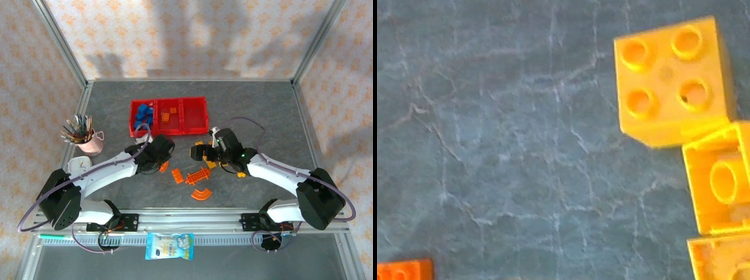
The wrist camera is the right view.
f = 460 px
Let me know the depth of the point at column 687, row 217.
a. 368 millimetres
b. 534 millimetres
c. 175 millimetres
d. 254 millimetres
c.
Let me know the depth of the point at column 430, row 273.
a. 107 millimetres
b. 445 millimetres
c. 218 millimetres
c.
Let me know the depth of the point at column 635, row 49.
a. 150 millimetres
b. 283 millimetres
a.
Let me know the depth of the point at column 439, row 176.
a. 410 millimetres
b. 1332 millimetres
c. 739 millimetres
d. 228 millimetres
d.
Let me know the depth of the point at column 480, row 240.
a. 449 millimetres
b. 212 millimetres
b.
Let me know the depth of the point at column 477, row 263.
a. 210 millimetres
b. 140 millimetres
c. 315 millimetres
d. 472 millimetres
a.
